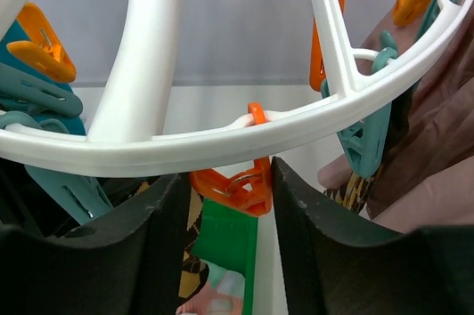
Where is the orange clip at (x=240, y=184) left-right relative to the gripper fingers, and how far, in mm? Leave out the unit. Count right as positive.
4
